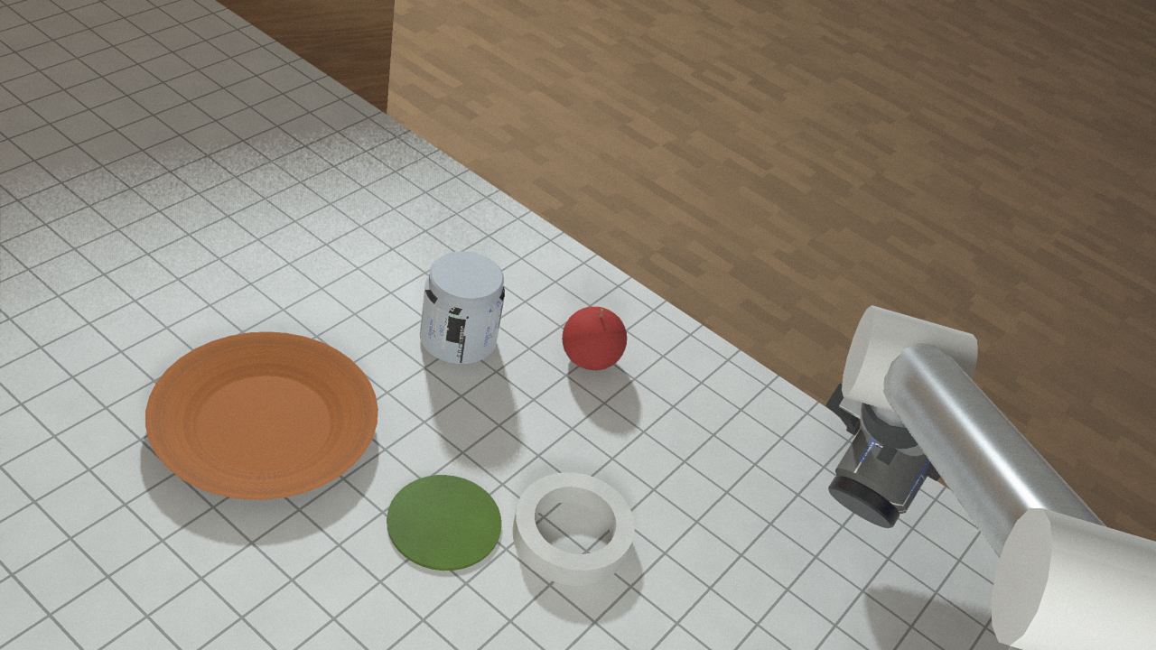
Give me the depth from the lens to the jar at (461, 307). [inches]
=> 45.1
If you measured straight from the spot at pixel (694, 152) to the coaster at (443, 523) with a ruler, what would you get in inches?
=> 77.4
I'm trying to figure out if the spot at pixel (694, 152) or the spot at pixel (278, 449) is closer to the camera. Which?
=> spot at pixel (278, 449)
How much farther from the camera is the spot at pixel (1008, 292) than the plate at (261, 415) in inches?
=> 61.7
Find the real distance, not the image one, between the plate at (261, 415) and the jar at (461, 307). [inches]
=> 8.6
